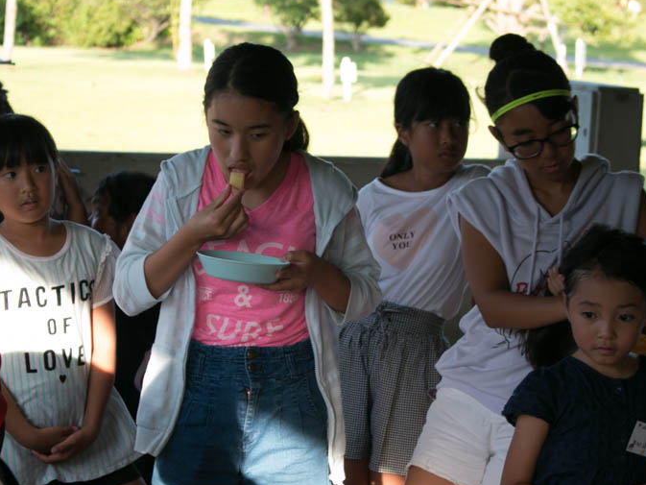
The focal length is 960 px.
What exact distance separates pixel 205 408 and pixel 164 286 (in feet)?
0.95

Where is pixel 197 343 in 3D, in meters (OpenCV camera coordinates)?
(-0.28, 0.23, 2.16)

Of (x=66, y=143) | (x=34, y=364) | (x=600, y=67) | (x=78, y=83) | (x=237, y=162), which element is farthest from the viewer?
(x=600, y=67)

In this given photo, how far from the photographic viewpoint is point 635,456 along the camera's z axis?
1995 millimetres

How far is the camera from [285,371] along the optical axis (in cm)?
217

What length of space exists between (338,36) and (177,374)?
3687 centimetres

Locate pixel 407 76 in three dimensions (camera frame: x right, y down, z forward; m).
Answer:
(0.26, -0.51, 2.95)

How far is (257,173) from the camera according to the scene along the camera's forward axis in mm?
2090

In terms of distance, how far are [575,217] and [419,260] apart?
23.5 inches

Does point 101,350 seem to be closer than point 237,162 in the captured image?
No

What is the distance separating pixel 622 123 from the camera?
202 inches

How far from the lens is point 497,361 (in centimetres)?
237

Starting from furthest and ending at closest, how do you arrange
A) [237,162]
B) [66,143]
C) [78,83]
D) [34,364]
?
1. [78,83]
2. [66,143]
3. [34,364]
4. [237,162]

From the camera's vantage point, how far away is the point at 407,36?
38586 mm

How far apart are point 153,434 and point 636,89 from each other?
3.88 m

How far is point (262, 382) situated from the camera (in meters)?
2.14

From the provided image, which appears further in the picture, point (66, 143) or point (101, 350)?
point (66, 143)

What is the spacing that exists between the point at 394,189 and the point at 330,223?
81 centimetres

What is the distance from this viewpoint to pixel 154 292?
6.92 ft

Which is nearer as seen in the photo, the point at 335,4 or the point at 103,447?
the point at 103,447

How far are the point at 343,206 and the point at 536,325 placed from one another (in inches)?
20.8

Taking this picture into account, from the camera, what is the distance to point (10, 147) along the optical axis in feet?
8.70

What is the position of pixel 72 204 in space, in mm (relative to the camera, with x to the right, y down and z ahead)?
(-909, -139, 3497)
